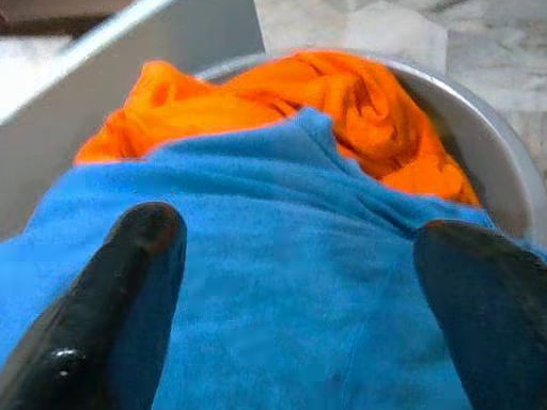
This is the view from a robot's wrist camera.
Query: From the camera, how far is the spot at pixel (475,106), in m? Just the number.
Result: 0.306
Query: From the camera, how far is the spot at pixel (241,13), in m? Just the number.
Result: 0.428
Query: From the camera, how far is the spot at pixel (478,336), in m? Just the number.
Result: 0.077
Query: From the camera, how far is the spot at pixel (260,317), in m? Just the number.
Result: 0.153
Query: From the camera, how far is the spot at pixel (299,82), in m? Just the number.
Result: 0.257
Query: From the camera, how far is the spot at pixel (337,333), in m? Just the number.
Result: 0.151
